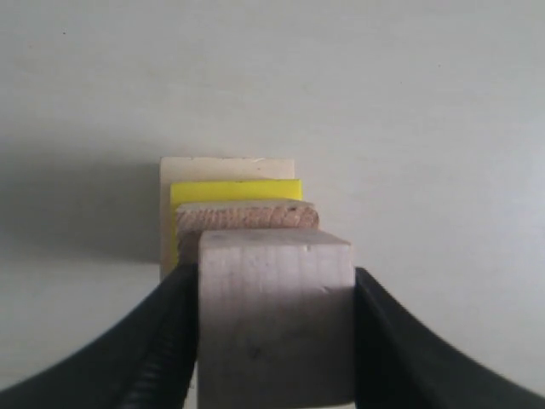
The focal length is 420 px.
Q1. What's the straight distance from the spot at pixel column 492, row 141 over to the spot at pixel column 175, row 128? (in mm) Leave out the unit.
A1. 264

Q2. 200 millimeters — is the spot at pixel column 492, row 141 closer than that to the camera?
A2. No

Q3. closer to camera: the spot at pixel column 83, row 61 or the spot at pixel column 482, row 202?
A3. spot at pixel column 83, row 61

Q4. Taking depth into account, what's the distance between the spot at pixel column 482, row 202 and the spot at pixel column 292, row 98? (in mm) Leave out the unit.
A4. 185

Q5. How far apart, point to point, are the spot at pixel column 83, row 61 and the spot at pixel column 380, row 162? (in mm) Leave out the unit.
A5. 240

